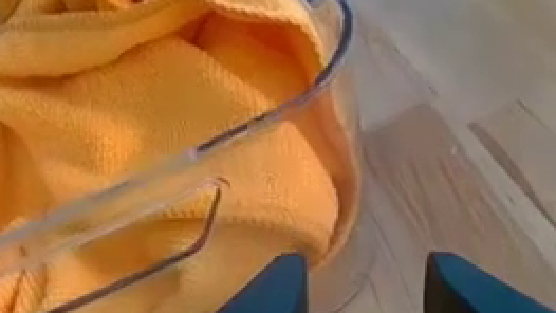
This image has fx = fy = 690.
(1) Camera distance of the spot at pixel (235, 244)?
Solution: I'd say 19.5cm.
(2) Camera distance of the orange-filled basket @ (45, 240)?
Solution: I'd say 15.3cm.
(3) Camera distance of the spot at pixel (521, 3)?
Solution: I'd say 31.4cm.
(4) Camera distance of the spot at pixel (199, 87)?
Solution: I'd say 21.5cm.
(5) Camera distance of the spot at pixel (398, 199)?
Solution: I'd say 26.0cm.
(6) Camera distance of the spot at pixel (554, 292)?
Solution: I'd say 22.0cm.
